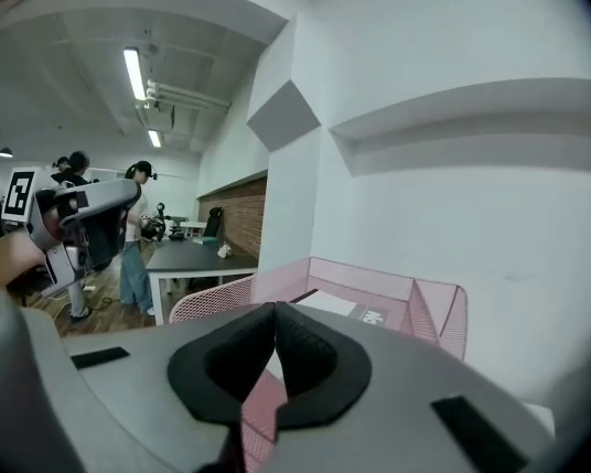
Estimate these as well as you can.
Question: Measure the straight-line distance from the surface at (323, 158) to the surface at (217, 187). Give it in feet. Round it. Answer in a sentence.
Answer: The 3D distance between the surface at (323, 158) and the surface at (217, 187) comes to 7 feet.

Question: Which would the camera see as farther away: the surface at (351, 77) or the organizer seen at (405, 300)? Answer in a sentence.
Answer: In terms of distance to the camera, between the surface at (351, 77) and the organizer seen at (405, 300) the larger belongs to the surface at (351, 77).

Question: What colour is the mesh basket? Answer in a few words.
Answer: It is pink.

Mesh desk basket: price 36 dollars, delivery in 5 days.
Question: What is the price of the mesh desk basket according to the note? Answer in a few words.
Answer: 36 dollars

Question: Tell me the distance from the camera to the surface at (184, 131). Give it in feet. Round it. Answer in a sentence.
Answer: Seen from the camera, the surface at (184, 131) lies at a depth of 11 feet.

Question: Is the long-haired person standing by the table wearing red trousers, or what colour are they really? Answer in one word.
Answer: Blue

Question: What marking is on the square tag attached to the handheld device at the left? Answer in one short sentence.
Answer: It has a black and white block pattern, like a printed marker.

